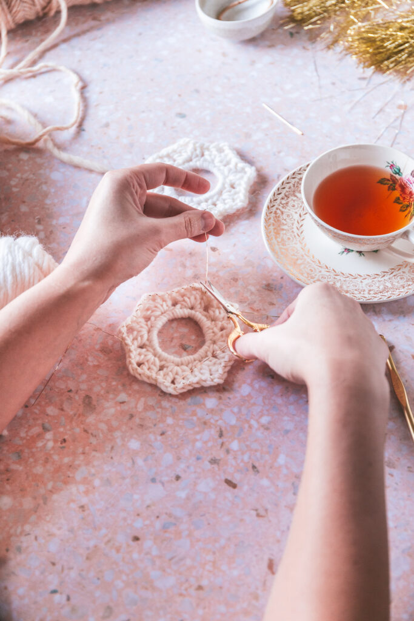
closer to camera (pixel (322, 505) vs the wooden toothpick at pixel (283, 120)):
pixel (322, 505)
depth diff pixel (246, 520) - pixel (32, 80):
-9 inches
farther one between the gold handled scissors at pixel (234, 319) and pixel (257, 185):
pixel (257, 185)
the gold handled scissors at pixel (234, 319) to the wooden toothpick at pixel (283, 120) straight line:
8 inches
